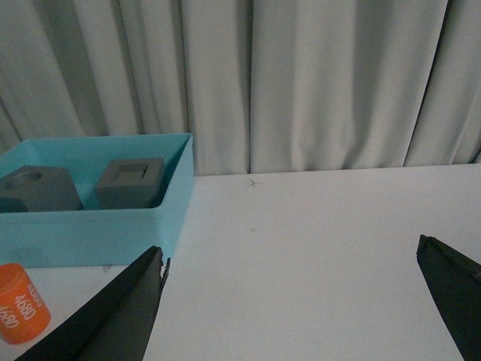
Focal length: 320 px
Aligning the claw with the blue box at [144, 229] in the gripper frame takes 5.8 in to the left and 7.6 in down.
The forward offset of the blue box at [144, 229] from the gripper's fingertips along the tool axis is 9.6 in.
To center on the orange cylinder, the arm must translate left.
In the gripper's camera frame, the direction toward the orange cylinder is down.
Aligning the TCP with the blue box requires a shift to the left.
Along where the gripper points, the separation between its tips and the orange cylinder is 5.6 in.
